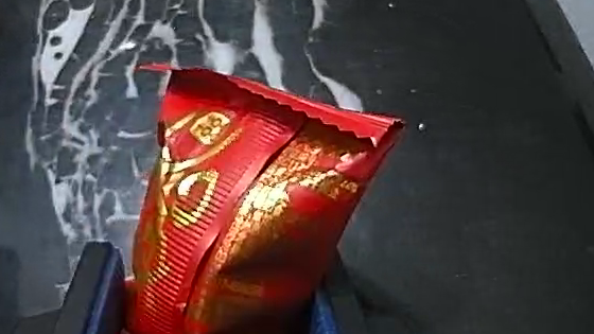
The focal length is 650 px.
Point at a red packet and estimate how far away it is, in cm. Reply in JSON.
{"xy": [257, 186], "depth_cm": 9.7}
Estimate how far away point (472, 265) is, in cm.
12.5
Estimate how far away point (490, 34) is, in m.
0.162
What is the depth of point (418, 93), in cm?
15.6
